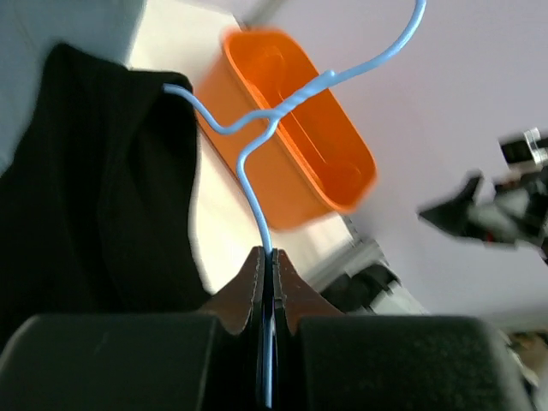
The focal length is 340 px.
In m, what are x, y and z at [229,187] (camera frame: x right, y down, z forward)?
(-0.090, -0.042, 0.651)

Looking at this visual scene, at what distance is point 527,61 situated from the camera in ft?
2.13

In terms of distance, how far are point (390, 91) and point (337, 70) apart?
15.9cm

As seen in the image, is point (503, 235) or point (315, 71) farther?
point (315, 71)

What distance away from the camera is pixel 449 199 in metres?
0.47

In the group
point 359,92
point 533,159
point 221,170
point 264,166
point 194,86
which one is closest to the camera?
point 533,159

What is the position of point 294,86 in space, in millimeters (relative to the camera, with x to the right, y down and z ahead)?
(44, -286, 780)

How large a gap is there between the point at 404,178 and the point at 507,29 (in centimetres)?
36.5

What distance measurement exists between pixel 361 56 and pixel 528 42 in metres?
0.35

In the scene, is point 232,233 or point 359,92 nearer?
point 232,233

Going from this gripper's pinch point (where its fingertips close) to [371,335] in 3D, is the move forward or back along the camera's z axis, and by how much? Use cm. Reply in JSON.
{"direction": "back", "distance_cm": 11.6}

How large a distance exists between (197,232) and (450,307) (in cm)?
70.3

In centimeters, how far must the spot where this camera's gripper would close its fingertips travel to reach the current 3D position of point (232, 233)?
47.0

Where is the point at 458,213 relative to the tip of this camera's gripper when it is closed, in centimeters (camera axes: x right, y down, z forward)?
(25.6, -1.3, 31.0)

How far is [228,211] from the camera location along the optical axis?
0.62m

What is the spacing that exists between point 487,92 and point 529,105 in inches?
3.19

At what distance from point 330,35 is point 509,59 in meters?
0.42

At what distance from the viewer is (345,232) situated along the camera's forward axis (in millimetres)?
871

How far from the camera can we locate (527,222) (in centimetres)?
37.6

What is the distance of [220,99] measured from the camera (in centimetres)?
58.4

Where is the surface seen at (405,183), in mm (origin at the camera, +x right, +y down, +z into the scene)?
(334, -64, 853)

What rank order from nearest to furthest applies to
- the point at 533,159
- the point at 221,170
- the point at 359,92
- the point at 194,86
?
the point at 533,159 < the point at 221,170 < the point at 194,86 < the point at 359,92

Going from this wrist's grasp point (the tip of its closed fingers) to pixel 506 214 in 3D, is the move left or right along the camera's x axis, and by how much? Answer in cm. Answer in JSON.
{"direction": "right", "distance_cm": 26.1}

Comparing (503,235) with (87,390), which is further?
(503,235)

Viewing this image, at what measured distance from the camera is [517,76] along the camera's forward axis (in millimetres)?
666

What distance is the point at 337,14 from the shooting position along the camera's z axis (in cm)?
85.6

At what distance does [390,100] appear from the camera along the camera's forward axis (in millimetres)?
828
